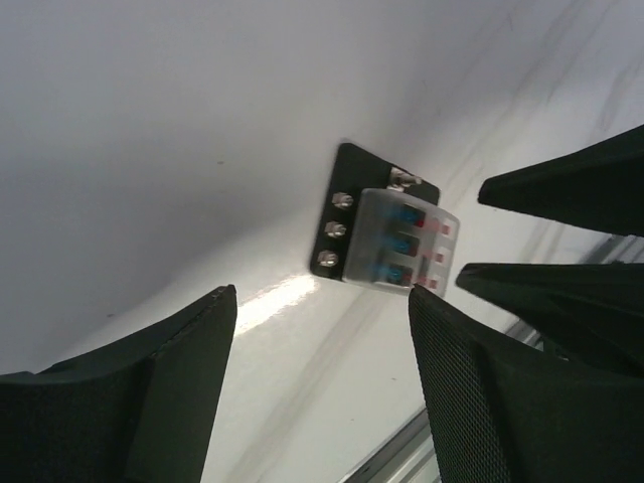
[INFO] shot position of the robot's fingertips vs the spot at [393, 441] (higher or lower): higher
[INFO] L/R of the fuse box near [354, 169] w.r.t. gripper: right
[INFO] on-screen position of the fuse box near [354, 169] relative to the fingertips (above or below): above
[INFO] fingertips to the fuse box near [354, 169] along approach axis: 3 inches
